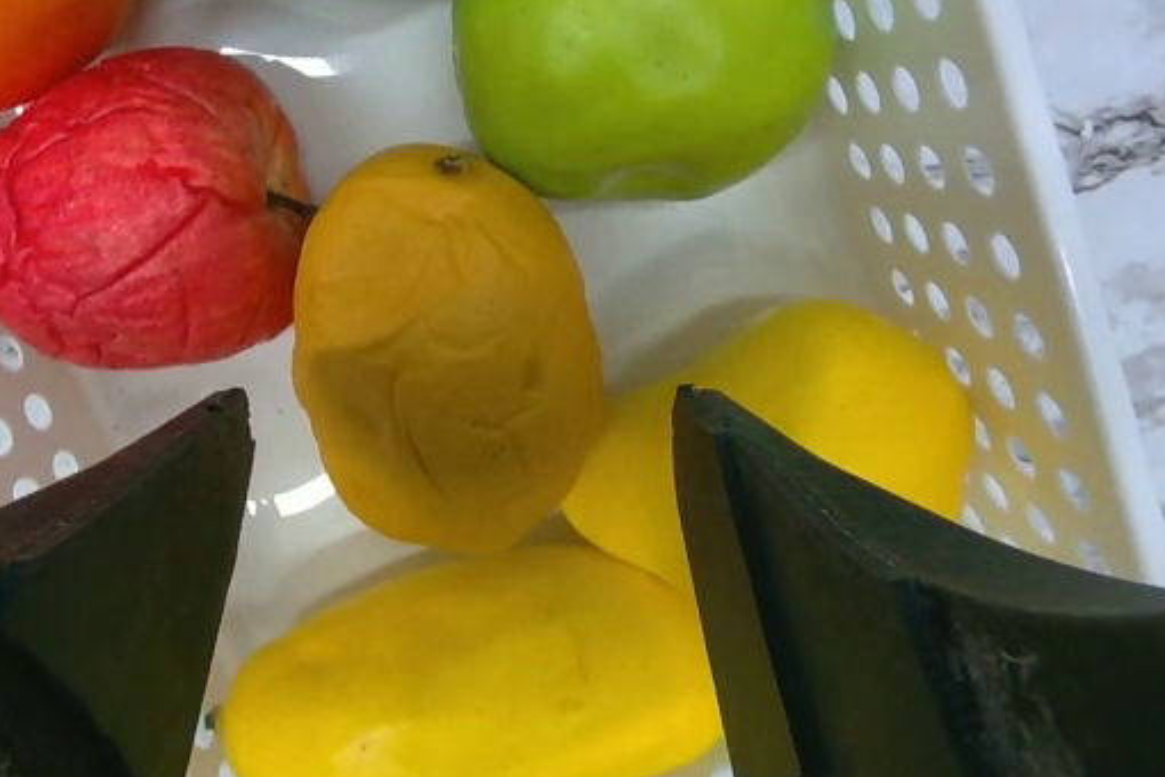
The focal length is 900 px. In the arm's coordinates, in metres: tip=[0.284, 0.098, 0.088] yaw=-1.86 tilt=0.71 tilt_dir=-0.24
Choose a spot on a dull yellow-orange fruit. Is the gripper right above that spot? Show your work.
Dull yellow-orange fruit: at (451, 387)
Going straight down, the gripper lands at: (469, 400)
Error right in the image ≈ -0.003 m
Error up in the image ≈ 0.003 m
Image right, in the arm's axes = (cos(yaw), sin(yaw)) = (cos(-1.86), sin(-1.86)) = (-0.285, -0.958)
Image up, in the arm's axes = (-sin(yaw), cos(yaw)) = (0.958, -0.285)
Move = error right × image right + error up × image up = -0.003 × (-0.285, -0.958) + 0.003 × (0.958, -0.285) = (0.004, 0.002) m
New position = tip + move = (0.284, 0.098) + (0.004, 0.002) = (0.288, 0.100) m
Length of the move = √(0.004² + 0.002²) = 0.004 m
Lined up (within 0.02 m)? 0.004 < 0.02, so yes
